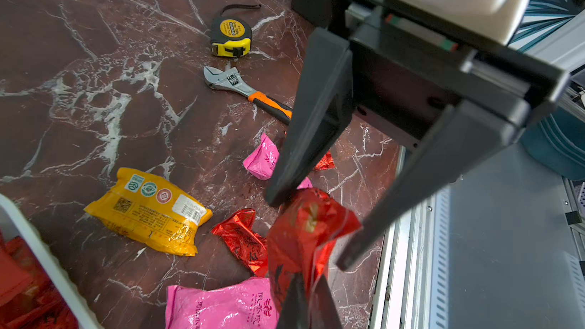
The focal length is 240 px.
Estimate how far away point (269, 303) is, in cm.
27.2
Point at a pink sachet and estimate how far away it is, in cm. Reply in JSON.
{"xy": [219, 320], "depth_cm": 24.1}
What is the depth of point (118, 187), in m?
0.253
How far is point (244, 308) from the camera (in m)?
0.254
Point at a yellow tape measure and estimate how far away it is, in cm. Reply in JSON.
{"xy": [230, 31], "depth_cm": 41.6}
